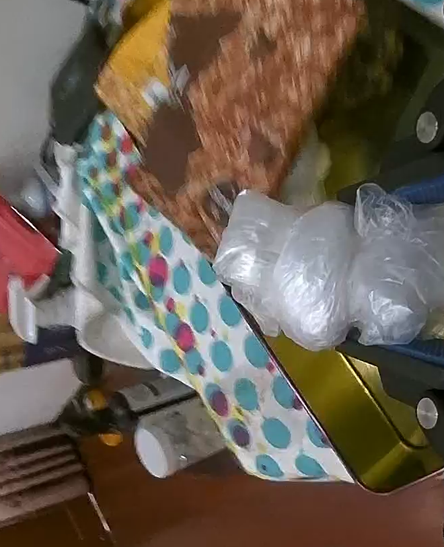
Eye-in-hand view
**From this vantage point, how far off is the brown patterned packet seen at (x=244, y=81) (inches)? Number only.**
6.2

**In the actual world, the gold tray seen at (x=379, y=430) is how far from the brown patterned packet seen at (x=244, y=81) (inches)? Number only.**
7.0

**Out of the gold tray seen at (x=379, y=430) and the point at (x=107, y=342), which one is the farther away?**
point at (x=107, y=342)

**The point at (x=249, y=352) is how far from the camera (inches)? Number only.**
11.1

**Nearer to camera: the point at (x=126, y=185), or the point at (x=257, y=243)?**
point at (x=257, y=243)

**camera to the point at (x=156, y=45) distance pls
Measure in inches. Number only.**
9.5

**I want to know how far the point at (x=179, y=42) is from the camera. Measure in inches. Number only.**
6.9

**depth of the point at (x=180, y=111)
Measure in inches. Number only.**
7.0

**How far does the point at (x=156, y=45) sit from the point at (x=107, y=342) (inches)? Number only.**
12.2

